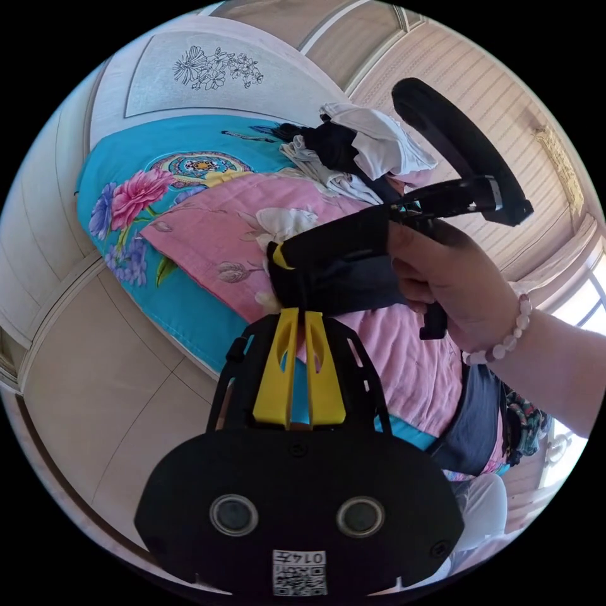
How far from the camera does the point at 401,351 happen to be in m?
0.212

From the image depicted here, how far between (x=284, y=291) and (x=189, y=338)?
0.123 meters

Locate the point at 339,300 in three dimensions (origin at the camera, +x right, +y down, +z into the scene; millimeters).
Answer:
(35, -9, 190)

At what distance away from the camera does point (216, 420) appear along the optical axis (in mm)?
57

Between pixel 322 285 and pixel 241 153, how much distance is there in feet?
1.330

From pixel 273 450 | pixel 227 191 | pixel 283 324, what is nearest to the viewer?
pixel 273 450

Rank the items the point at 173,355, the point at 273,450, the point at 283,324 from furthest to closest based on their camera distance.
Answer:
the point at 173,355
the point at 283,324
the point at 273,450

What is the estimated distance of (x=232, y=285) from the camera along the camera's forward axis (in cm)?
16.1

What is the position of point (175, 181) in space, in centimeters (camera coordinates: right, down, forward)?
(-19.7, -19.2, 18.2)

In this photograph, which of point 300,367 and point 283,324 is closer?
point 283,324

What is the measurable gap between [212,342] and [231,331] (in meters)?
0.031

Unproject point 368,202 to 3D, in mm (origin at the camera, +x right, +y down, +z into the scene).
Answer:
(183, -314, 455)

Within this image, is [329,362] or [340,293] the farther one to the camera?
[340,293]

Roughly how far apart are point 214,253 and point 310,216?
5.82 inches

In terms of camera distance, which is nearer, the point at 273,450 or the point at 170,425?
the point at 273,450

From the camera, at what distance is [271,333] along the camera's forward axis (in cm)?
9.7

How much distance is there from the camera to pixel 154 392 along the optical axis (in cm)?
45.7

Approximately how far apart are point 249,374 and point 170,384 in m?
0.678

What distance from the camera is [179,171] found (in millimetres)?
198

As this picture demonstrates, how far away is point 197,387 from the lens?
1.786 feet

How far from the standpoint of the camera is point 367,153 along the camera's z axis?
10.26 inches

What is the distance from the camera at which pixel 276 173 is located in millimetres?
302

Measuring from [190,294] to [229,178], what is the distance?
8.42 inches
